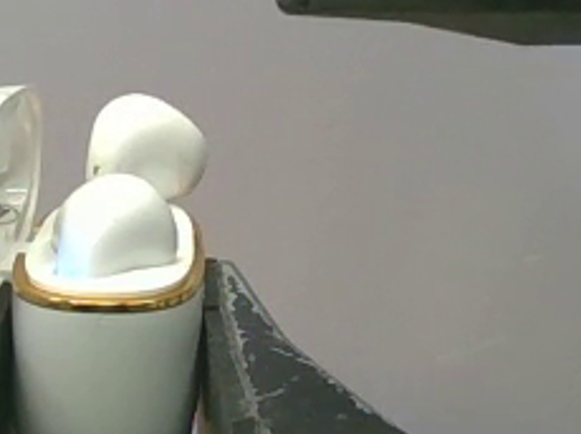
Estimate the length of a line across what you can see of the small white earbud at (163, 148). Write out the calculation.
True size ≈ 1.7 cm
Edges: (95, 129), (204, 161)
Size in the image = √((204 - 95)² + (161 - 129)²) = 114 px
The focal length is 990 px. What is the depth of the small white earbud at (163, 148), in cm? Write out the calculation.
Depth = focal length × true size / size in the image = 990 × 1.7 / 114 = 14.8 cm
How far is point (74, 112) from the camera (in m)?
0.784
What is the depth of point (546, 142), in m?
0.639
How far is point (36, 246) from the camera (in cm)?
12.0
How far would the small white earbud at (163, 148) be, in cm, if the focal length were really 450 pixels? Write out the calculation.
Depth = focal length × true size / size in the image = 450 × 1.7 / 114 = 6.7 cm
